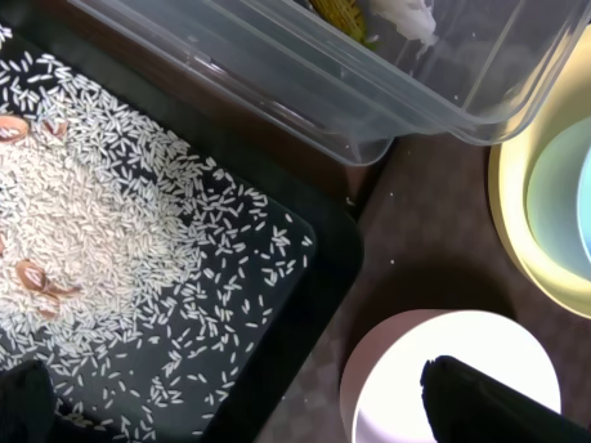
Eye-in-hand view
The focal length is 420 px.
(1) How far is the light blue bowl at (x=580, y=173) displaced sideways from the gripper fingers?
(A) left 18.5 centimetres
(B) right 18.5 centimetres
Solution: B
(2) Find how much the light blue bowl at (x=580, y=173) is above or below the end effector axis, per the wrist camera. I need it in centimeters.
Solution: up 0.4 centimetres
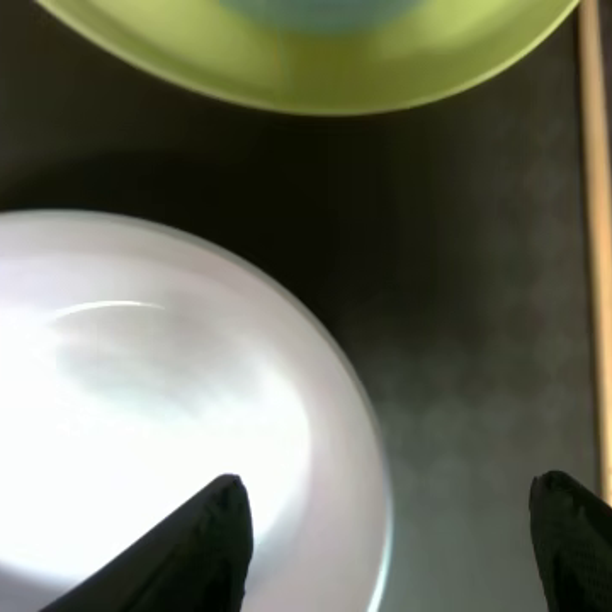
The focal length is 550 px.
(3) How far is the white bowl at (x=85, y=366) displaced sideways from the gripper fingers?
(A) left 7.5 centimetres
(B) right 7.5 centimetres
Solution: A
